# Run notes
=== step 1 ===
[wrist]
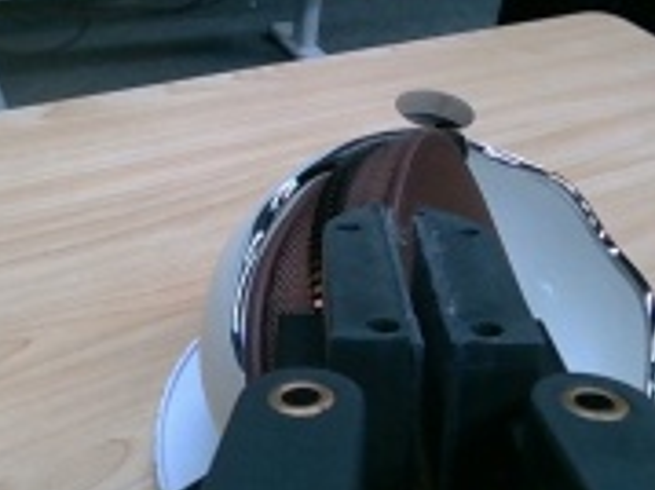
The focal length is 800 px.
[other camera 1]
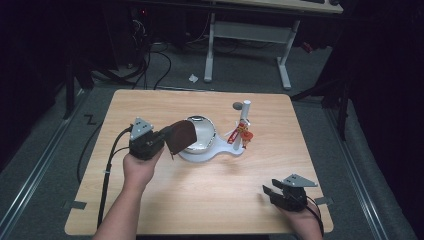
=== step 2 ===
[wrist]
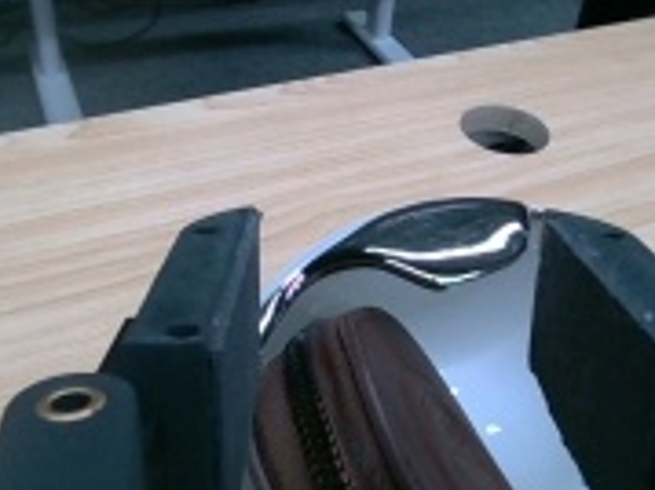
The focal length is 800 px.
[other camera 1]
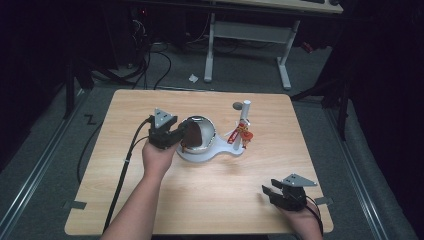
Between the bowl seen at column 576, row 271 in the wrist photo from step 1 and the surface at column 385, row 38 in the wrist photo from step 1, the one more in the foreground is the bowl seen at column 576, row 271 in the wrist photo from step 1.
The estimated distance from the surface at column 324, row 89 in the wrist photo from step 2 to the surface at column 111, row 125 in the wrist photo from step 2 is 12 centimeters.
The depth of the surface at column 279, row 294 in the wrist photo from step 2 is 18 centimeters.
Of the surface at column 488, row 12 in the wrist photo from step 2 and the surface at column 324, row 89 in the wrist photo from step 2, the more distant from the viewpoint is the surface at column 488, row 12 in the wrist photo from step 2.
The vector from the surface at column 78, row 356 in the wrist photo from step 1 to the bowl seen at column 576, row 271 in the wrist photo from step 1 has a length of 19 centimeters.
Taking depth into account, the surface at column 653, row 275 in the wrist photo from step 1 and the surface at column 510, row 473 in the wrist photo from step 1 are 34 centimeters apart.
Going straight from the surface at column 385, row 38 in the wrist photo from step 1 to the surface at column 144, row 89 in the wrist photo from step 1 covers 174 centimeters.
